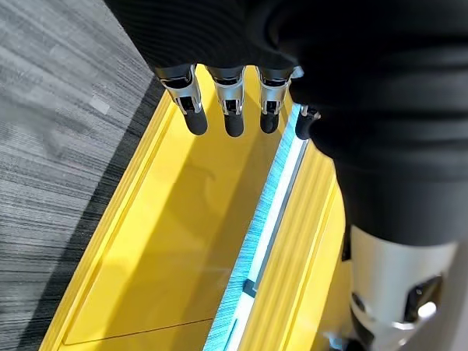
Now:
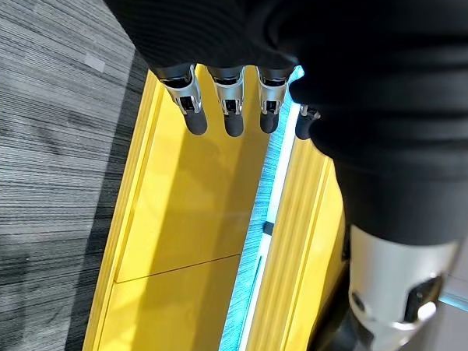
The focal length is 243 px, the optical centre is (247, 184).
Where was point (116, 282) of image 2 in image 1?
[64, 343]
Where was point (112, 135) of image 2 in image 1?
[101, 174]
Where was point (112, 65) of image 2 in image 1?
[116, 109]
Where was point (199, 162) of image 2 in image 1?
[185, 213]
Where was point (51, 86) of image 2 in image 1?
[50, 122]
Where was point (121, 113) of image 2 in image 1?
[115, 153]
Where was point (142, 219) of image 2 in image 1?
[111, 271]
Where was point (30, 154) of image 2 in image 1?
[10, 185]
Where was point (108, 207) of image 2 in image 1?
[79, 248]
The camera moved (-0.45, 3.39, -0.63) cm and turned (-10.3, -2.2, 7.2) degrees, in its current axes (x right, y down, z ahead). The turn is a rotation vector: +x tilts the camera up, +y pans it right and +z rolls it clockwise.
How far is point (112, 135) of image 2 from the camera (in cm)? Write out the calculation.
Match in image 1: (101, 174)
Lens distortion: small
With the camera's turn undone = (101, 174) rotated by (10.3, 2.2, -7.2) degrees = (108, 148)
Shift in y = 148 - 135 = 13 px
Pixels from centre = 148 - 184 = -36 px
Depth = (focal length · move down - pixels from centre · move ahead) / shift = (243 · 3.39 - (-36) · (-0.63)) / 13 = (823.77 - 22.68) / 13 = 801.09 / 13 = 61.6 cm
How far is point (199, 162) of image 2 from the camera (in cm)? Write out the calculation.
Match in image 1: (185, 213)
Lens distortion: small
With the camera's turn undone = (185, 213) rotated by (10.3, 2.2, -7.2) degrees = (197, 176)
Shift in y = 176 - 162 = 14 px
Pixels from centre = 176 - 184 = -8 px
Depth = (focal length · move down - pixels from centre · move ahead) / shift = (243 · 3.39 - (-8) · (-0.63)) / 14 = (823.77 - 5.04) / 14 = 818.73 / 14 = 58.5 cm
